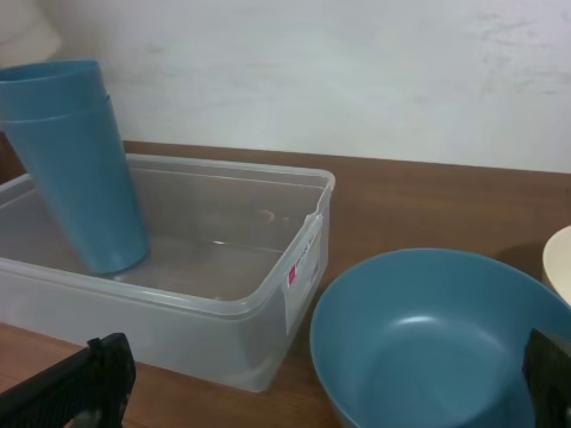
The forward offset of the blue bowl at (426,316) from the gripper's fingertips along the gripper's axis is 18 centimeters.
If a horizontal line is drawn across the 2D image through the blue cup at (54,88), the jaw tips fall below it.
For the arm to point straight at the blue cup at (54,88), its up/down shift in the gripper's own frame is 4 centimeters up.
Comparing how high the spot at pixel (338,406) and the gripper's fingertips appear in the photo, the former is lower.
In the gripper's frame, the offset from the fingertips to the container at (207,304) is 7 centimeters left, 7 centimeters down and 11 centimeters forward.
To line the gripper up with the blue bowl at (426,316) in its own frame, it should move 9 centimeters right and 14 centimeters down.
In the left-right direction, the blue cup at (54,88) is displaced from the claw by 21 centimeters left.
